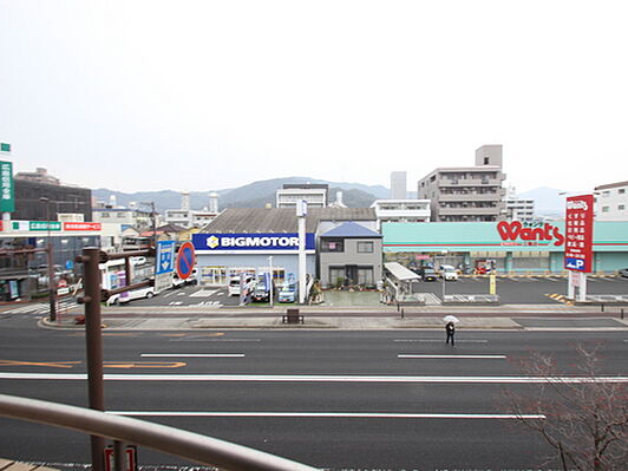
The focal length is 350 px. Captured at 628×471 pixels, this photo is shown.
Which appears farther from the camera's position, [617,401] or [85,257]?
[617,401]

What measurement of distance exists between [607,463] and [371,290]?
26362mm

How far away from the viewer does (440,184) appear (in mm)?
63771

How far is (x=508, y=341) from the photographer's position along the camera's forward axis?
19.2 metres

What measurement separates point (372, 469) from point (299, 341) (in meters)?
11.2

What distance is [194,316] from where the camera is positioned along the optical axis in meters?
26.2

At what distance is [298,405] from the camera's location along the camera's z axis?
12.1 m

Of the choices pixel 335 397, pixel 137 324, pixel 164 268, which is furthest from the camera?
pixel 137 324

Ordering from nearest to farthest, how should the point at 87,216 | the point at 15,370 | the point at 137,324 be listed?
the point at 15,370, the point at 137,324, the point at 87,216

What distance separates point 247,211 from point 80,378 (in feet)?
120

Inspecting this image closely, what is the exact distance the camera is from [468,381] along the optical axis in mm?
13879

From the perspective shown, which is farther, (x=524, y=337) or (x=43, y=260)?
(x=43, y=260)

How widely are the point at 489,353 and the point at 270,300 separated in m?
17.1

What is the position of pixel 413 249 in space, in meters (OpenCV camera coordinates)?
(11.89, 1.70, 40.73)

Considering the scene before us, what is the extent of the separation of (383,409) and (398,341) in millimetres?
8107

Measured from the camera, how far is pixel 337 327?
2258cm

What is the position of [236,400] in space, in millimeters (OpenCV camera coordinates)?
(-2776, 5969, 12595)

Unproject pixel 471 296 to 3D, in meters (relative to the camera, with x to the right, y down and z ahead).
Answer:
(13.84, 5.39, 29.87)

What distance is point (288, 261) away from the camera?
37.4 m

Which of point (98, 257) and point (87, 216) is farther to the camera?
point (87, 216)

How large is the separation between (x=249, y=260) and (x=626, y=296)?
35388 millimetres

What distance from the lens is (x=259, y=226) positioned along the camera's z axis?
44523 mm

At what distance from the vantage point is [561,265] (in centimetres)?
4030
